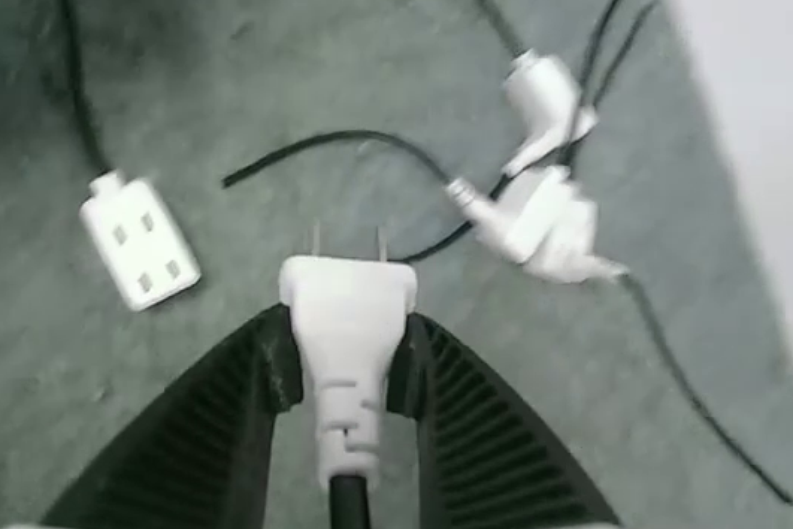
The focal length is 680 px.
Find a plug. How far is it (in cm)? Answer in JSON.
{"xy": [348, 314], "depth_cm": 12.9}
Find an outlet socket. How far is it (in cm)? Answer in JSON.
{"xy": [139, 242], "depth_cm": 28.7}
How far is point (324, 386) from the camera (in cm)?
12.2
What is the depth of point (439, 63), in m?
0.38
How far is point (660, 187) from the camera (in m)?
0.45
